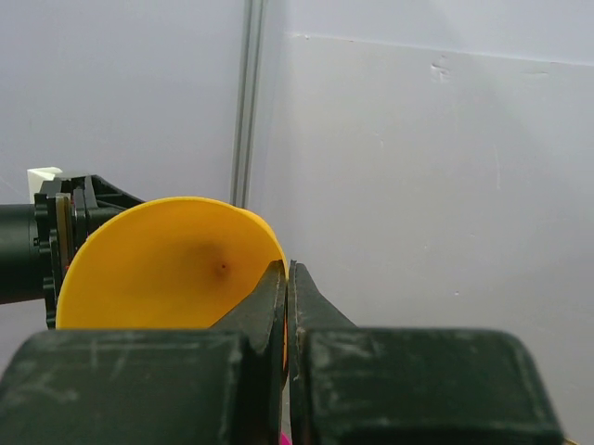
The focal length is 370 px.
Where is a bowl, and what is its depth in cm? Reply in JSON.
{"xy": [167, 268], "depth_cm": 15.7}
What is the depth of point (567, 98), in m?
0.446
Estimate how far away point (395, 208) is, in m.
0.616
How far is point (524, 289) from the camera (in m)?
0.522
